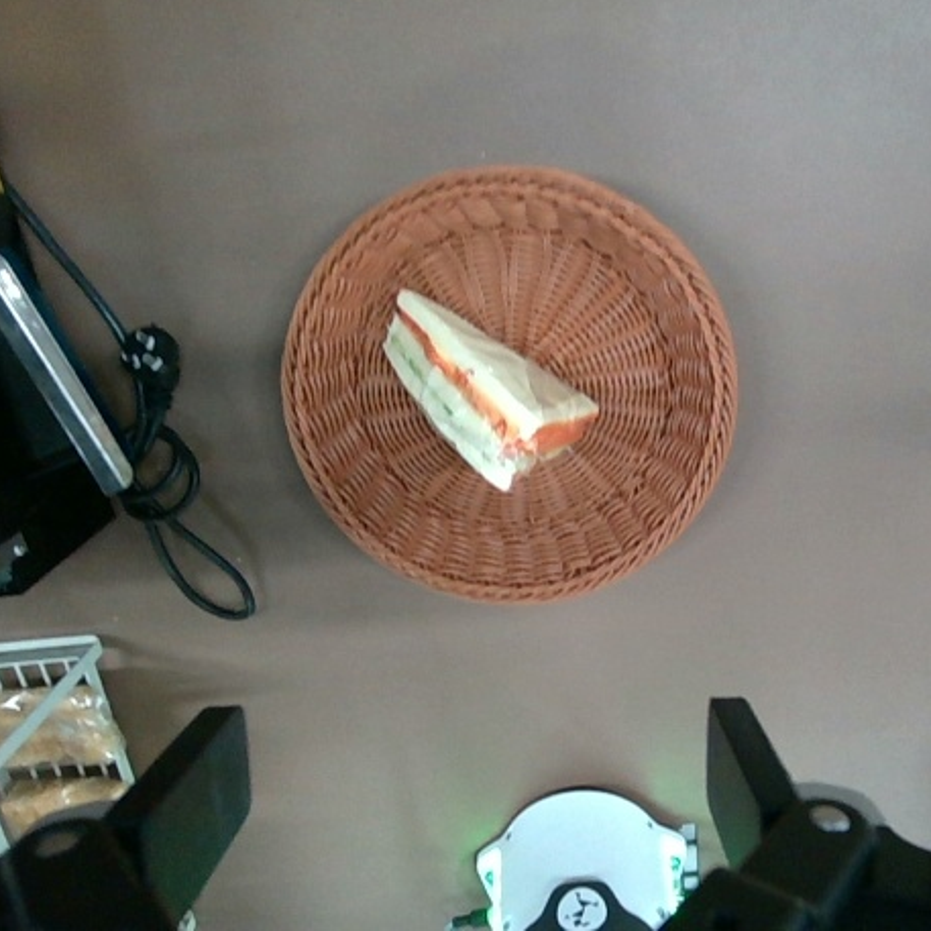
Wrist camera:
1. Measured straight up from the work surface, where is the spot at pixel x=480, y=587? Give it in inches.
2.1 inches
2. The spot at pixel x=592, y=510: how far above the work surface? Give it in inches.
0.7 inches
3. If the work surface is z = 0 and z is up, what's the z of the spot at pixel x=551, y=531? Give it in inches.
0.7 inches
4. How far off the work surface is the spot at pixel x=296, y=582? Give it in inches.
0.0 inches
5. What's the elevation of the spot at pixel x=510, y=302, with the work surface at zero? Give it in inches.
0.7 inches
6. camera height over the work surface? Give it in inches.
21.4 inches
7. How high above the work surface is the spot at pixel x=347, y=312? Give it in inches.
1.1 inches
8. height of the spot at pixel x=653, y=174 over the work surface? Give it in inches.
0.0 inches
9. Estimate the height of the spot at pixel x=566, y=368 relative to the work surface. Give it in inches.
0.7 inches
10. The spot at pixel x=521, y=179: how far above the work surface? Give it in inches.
2.2 inches
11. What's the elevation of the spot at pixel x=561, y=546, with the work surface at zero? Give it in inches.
1.1 inches
